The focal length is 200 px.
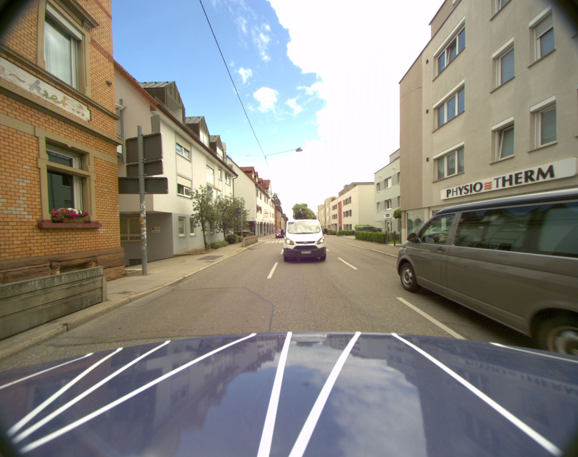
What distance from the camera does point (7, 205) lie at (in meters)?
4.18

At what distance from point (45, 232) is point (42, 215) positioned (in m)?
0.40

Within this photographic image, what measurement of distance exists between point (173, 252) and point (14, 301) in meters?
10.8

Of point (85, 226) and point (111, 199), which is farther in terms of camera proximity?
point (111, 199)

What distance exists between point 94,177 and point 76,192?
0.59 m

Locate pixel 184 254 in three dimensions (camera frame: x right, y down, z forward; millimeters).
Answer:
(-7224, 1651, 13864)

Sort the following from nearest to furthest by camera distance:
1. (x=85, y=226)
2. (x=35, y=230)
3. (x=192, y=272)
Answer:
1. (x=35, y=230)
2. (x=85, y=226)
3. (x=192, y=272)

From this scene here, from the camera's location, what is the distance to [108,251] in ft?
21.0

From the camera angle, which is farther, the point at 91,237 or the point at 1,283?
the point at 91,237

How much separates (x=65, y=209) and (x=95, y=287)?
3.89 meters

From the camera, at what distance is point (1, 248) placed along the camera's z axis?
13.4ft

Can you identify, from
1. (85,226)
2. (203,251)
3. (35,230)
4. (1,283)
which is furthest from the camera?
(203,251)

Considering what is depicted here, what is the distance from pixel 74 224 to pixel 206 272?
4270 mm

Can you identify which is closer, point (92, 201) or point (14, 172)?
point (14, 172)

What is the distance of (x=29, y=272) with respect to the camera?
14.6 ft

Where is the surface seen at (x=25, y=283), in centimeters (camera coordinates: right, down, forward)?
(-571, 113, 439)

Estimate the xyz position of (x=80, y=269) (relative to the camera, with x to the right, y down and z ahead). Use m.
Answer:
(-5.74, 1.07, 5.55)

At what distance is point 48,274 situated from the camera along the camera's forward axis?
4795mm

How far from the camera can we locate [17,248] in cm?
432

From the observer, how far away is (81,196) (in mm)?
5696

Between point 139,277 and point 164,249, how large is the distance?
20.7 ft

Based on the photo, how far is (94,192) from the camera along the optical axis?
19.7 ft

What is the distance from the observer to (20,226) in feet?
14.4
